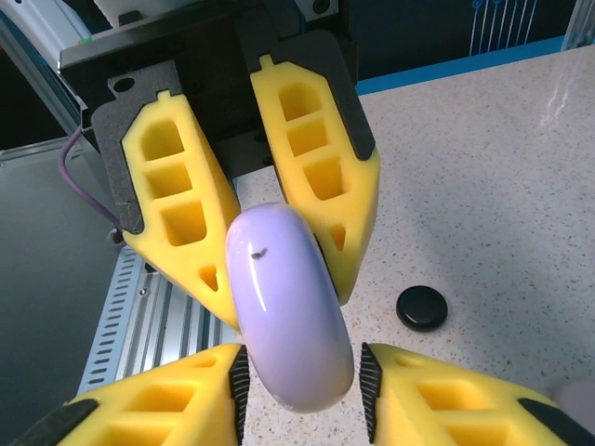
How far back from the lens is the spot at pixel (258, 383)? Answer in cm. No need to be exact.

35 cm.

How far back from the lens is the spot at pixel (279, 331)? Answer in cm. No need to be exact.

7 cm.

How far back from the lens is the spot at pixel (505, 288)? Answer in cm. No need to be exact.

37 cm.

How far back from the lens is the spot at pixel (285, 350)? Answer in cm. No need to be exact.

7 cm.

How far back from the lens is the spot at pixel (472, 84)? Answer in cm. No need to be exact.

65 cm.

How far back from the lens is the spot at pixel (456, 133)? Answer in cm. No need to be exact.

56 cm.

